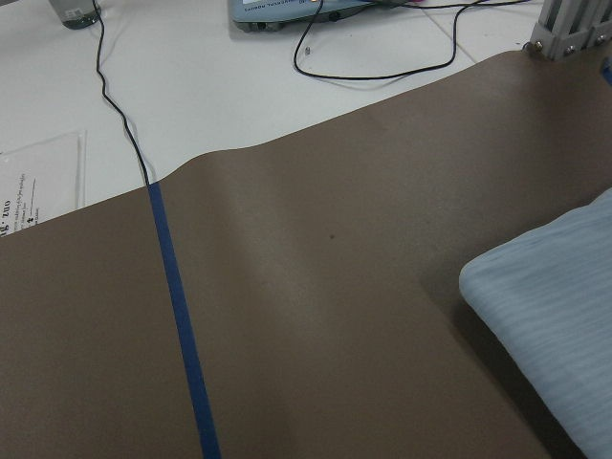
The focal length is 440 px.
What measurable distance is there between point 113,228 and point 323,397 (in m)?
0.217

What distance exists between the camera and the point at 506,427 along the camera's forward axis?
0.806ft

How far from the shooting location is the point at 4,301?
33.4cm

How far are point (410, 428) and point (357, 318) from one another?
7.2 cm

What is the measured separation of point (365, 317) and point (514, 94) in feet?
0.803

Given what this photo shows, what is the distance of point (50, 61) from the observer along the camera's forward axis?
70.0 centimetres

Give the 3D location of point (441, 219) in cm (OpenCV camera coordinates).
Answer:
(9.9, -0.9, 32.6)

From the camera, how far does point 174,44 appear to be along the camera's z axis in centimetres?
68.3

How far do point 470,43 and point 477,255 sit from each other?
0.410 m

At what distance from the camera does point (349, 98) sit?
1.860 ft

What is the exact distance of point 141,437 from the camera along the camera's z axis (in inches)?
10.53

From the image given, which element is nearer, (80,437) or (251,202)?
(80,437)

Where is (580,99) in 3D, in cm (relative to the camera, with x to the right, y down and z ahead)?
(23.1, -11.1, 37.2)

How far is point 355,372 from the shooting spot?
0.896ft

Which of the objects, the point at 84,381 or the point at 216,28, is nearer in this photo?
the point at 84,381

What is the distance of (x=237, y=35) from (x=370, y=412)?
0.594 meters

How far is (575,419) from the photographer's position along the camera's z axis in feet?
0.793

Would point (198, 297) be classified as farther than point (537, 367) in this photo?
Yes

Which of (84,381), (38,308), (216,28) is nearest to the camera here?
(84,381)

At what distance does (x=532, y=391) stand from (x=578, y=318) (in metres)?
0.057

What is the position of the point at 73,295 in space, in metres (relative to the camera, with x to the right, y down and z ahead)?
(-0.173, 0.047, 0.329)

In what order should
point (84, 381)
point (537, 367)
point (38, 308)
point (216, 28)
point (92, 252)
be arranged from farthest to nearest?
1. point (216, 28)
2. point (92, 252)
3. point (38, 308)
4. point (84, 381)
5. point (537, 367)

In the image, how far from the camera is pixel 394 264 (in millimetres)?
311
